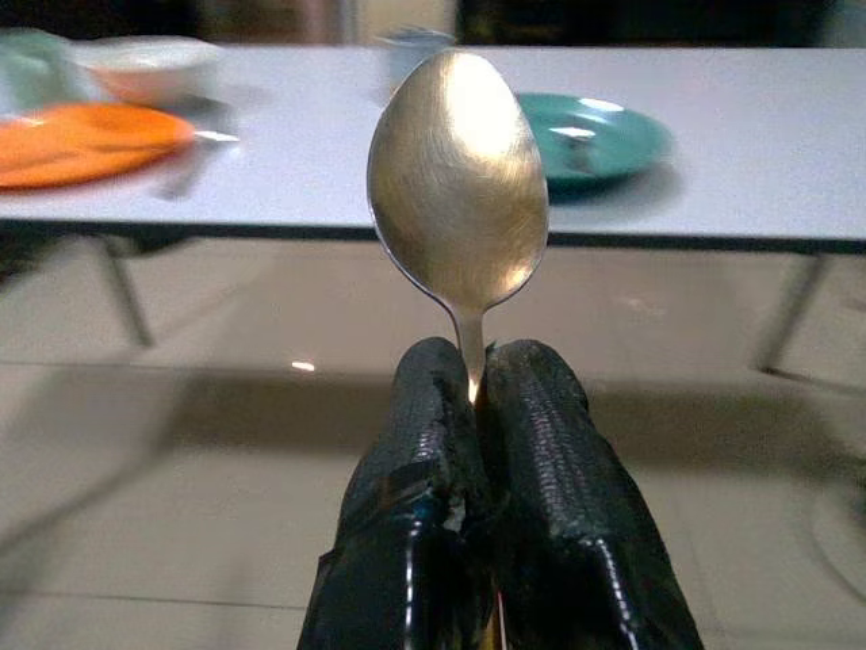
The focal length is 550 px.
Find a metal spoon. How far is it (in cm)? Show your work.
Location: (459, 184)
Opposite edges: (392, 257), (540, 159)
Size in the image = √((540 − 392)² + (257 − 159)²) = 178 px
Real size ≈ 3.7 cm
Depth = focal length × real size ÷ size in the image = 550 × 3.7 ÷ 178 = 11.4 cm
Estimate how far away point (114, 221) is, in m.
0.399
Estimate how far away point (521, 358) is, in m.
0.090
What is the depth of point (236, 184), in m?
0.451
